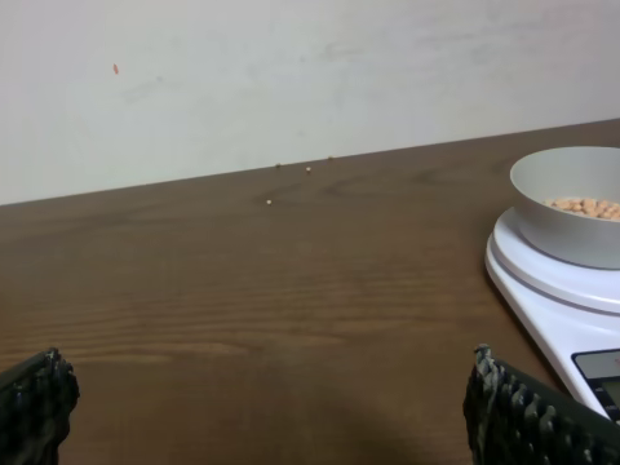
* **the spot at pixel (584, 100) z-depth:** 60.5 centimetres
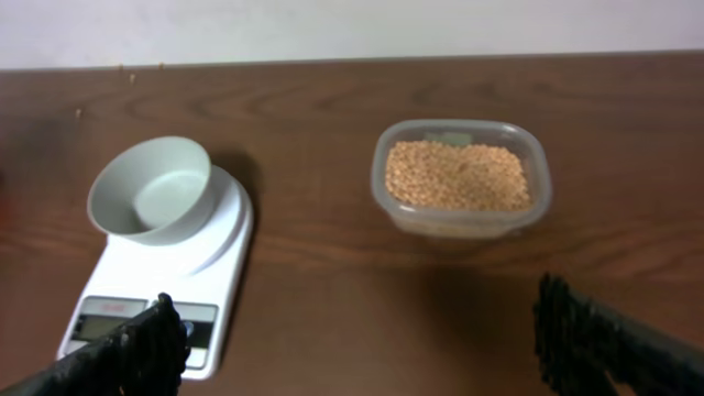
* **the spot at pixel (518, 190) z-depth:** 34.1 centimetres
